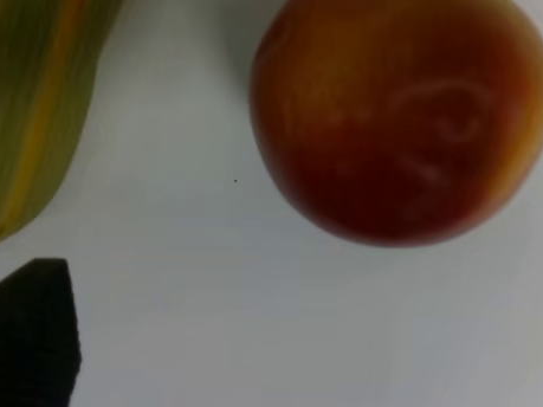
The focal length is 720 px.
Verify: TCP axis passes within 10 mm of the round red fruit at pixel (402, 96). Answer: no
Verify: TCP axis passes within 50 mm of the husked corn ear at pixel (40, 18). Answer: no
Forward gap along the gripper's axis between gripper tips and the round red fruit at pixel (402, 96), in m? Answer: 0.045 m
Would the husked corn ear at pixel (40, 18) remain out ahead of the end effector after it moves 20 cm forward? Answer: no
